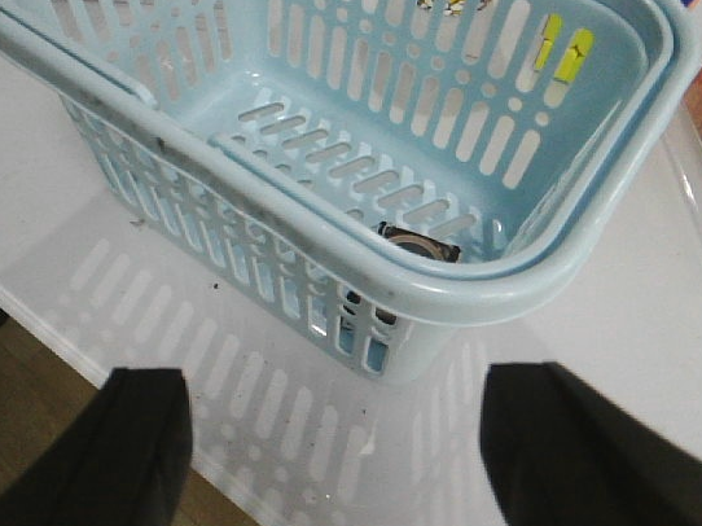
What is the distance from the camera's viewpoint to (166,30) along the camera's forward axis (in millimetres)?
417

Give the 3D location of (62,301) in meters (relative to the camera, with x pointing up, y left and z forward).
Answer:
(-0.025, 0.185, 0.406)

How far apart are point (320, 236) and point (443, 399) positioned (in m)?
0.207

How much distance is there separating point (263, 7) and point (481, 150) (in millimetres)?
191

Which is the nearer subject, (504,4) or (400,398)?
(504,4)

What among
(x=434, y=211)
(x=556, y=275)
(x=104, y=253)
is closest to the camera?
(x=556, y=275)

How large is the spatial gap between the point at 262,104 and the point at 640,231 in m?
0.300

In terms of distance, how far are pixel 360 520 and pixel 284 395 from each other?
3.21 inches

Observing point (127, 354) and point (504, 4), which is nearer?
point (504, 4)

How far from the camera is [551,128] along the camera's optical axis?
1.290ft

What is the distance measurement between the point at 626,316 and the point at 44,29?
38.5 cm

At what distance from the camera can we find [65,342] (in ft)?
1.291

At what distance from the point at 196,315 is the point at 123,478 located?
0.335 m

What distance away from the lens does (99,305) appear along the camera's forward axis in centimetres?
40.7

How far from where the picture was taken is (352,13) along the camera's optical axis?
42.5 cm

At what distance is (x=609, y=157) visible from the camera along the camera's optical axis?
0.858ft

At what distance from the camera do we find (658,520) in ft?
0.246

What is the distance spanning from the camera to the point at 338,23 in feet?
1.440

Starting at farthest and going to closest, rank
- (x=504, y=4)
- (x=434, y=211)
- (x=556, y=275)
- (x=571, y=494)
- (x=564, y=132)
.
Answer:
1. (x=434, y=211)
2. (x=564, y=132)
3. (x=504, y=4)
4. (x=556, y=275)
5. (x=571, y=494)

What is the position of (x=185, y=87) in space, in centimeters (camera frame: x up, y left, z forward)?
(13.0, 12.2, 46.4)

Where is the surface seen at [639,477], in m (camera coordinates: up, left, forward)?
(-0.025, -0.034, 0.079)

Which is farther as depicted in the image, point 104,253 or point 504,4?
point 104,253

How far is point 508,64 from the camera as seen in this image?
38.3cm
